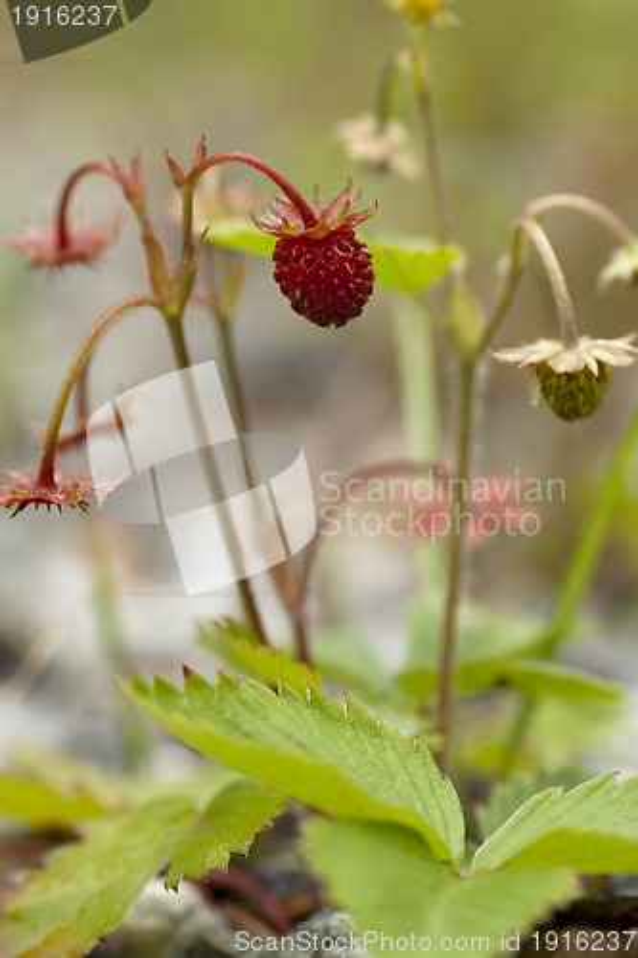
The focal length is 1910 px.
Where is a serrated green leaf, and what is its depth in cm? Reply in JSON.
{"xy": [315, 753], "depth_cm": 17.6}
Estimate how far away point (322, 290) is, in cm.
19.0
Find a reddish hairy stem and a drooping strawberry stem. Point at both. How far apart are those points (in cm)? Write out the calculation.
Reddish hairy stem: at (265, 171), depth ≈ 19.1 cm
Drooping strawberry stem: at (73, 378), depth ≈ 19.3 cm
Offset across the image ≈ 2.8 cm
Depth offset = 19.3 - 19.1 = 0.2 cm
Total distance = √(offset across the image² + depth offset²) = √(2.8² + 0.2²) = 2.8 cm
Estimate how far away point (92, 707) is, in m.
0.335
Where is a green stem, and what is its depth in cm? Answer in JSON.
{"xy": [455, 571], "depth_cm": 22.7}
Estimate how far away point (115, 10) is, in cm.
24.3
